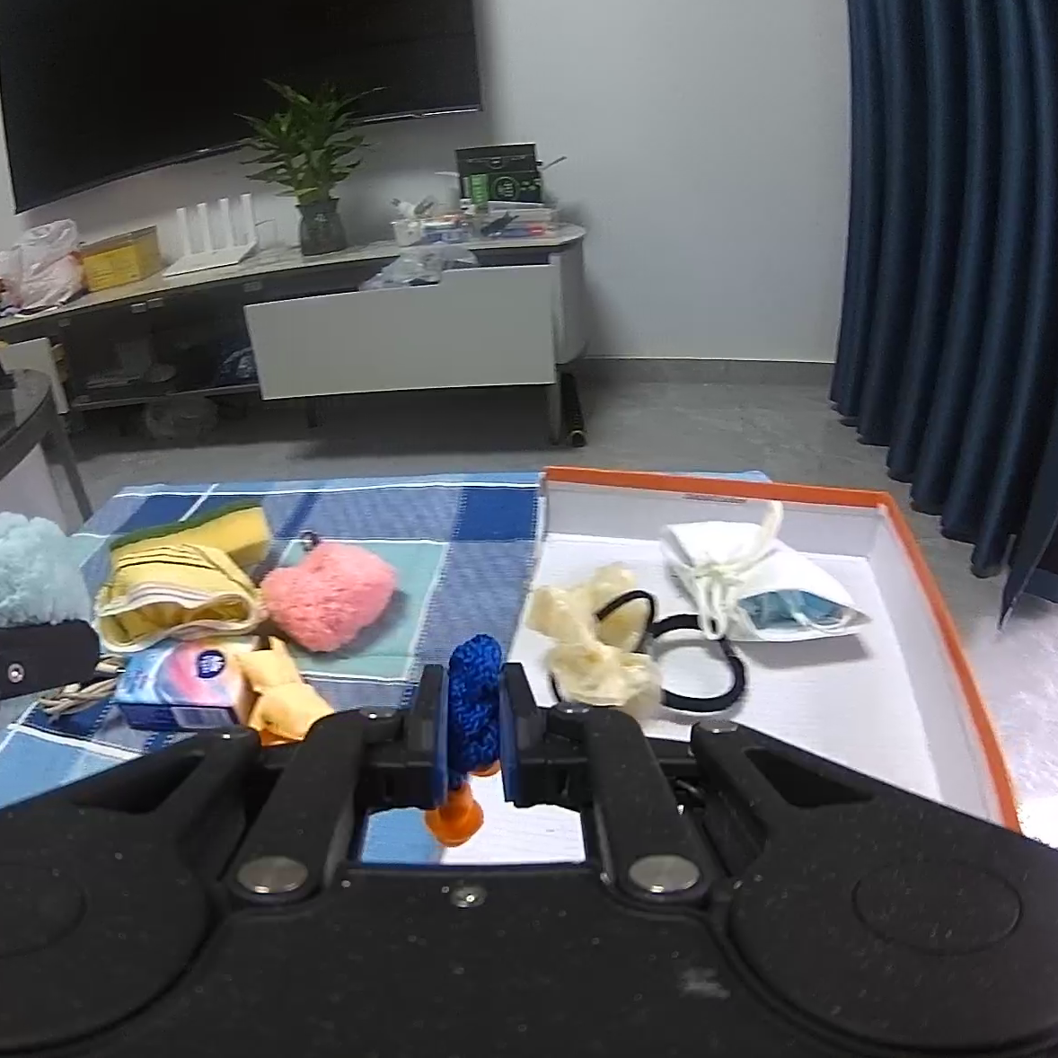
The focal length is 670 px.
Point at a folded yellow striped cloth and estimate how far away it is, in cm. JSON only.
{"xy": [177, 592], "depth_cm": 32.9}
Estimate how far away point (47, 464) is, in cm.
81.4
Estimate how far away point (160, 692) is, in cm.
31.4
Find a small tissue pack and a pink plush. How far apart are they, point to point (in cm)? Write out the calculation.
Small tissue pack: at (181, 682), depth ≈ 32.0 cm
Pink plush: at (330, 596), depth ≈ 35.1 cm
Gap in the image plane ≈ 8.7 cm
Depth gap = 35.1 − 32.0 = 3.1 cm
Distance = √(gap in the image plane² + depth gap²) = √(8.7² + 3.1²) = 9.2 cm
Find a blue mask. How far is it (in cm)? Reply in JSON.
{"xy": [761, 592], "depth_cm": 31.6}
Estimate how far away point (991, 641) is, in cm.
78.8
